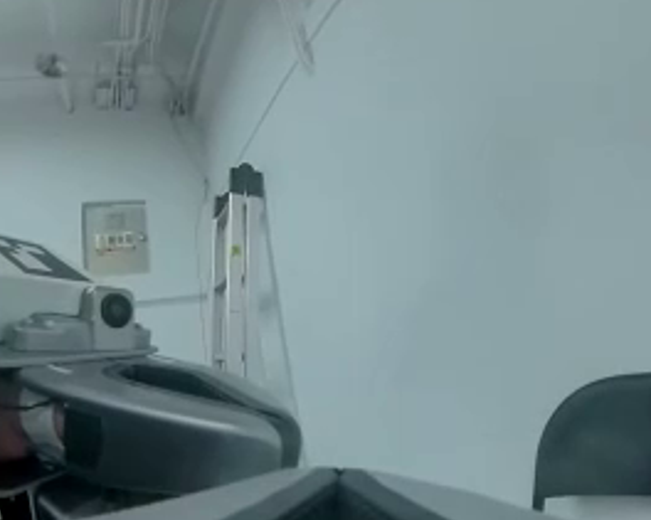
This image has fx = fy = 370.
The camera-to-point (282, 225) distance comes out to 1662 mm.
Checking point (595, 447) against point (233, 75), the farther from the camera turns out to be point (233, 75).
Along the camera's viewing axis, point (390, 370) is 1039 mm out.
